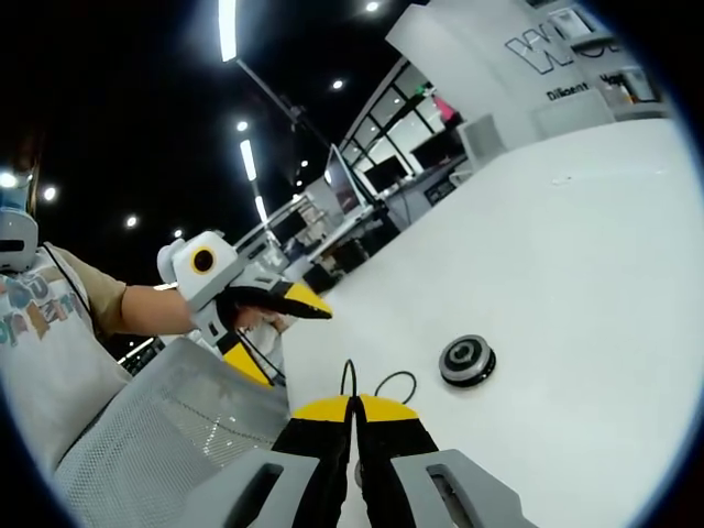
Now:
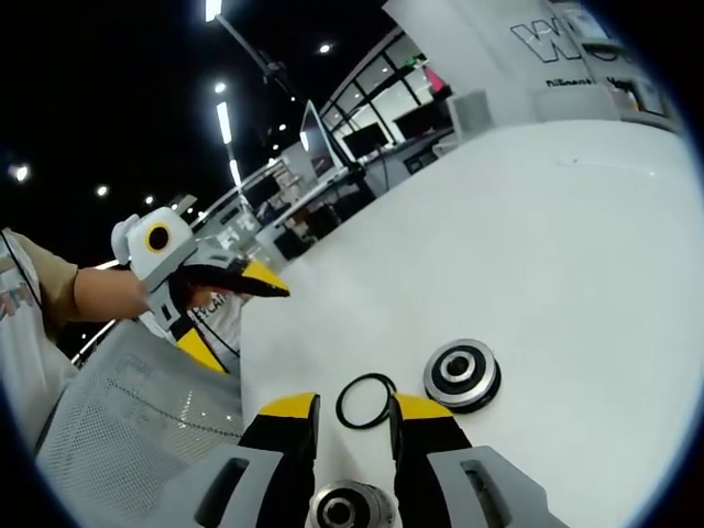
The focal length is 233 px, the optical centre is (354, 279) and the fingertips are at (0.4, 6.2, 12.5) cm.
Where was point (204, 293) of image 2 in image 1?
[249, 313]
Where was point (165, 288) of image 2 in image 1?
[212, 307]
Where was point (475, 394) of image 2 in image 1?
[474, 370]
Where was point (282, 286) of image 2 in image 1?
[324, 308]
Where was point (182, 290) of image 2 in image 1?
[228, 310]
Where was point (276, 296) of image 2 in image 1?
[319, 318]
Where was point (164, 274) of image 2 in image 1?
[210, 294]
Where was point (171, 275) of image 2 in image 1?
[217, 295]
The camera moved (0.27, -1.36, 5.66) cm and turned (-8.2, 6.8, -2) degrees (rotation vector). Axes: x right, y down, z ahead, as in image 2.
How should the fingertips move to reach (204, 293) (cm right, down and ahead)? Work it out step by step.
In image 1: (249, 313)
Lens distortion: too large to triangulate
Depth by eye ≈ 23.6 cm
Right of the camera ≈ -18.0 cm
Down from the camera ≈ 1.6 cm
Offset = (right, down, depth) − fingertips = (-18.0, 1.6, 23.6) − (0.4, 6.2, 12.5) = (-18.4, -4.6, 11.1) cm
Between the fingers? no
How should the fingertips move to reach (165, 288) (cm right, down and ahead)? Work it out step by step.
In image 1: (212, 307)
Lens distortion: too large to triangulate
Depth by eye ≈ 17.4 cm
Right of the camera ≈ -18.7 cm
Down from the camera ≈ 0.9 cm
Offset = (right, down, depth) − fingertips = (-18.7, 0.9, 17.4) − (0.4, 6.2, 12.5) = (-19.1, -5.3, 4.9) cm
Between the fingers? no
